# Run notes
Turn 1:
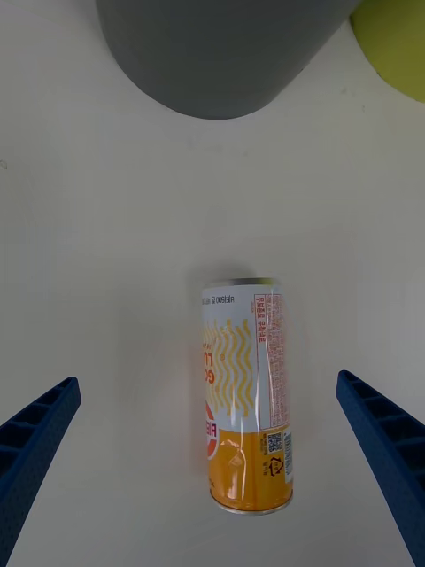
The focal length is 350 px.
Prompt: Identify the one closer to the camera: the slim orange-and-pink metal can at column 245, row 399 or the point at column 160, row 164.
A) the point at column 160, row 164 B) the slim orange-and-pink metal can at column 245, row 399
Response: B)

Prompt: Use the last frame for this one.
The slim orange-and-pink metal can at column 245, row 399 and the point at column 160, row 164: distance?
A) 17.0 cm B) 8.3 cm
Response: A)

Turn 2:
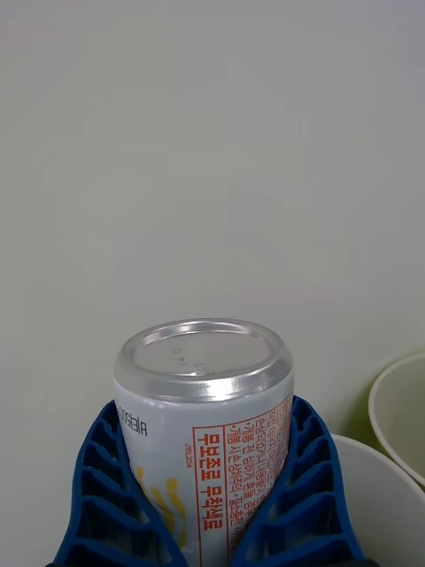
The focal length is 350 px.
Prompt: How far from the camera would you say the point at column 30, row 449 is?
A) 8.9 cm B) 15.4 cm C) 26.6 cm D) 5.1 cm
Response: C)

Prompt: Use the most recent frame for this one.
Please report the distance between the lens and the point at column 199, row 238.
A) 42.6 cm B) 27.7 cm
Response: B)

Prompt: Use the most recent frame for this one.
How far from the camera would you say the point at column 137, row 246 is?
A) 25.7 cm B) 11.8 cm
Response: A)

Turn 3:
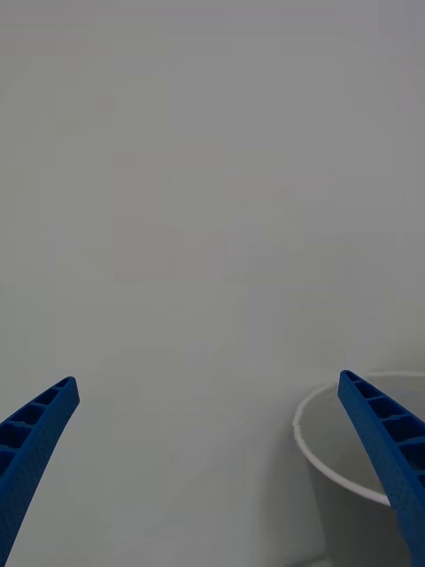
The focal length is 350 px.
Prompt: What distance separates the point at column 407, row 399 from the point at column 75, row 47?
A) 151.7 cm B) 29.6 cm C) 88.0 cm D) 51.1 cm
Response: D)

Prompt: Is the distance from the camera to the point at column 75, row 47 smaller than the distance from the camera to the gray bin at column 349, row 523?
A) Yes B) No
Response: B)

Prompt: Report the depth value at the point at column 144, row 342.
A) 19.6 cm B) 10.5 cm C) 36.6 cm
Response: C)

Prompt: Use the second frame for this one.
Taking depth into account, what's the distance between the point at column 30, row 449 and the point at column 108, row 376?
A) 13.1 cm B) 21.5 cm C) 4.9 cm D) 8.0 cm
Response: D)

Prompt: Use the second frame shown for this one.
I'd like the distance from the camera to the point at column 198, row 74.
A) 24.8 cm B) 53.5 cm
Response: A)

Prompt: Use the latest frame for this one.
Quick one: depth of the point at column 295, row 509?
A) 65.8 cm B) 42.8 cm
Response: B)

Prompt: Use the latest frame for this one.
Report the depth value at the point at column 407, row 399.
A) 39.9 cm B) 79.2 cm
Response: A)

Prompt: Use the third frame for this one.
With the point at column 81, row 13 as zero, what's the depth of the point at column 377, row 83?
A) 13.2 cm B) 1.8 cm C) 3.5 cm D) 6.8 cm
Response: D)

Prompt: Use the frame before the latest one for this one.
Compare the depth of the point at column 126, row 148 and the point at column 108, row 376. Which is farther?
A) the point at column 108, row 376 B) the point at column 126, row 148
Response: A)

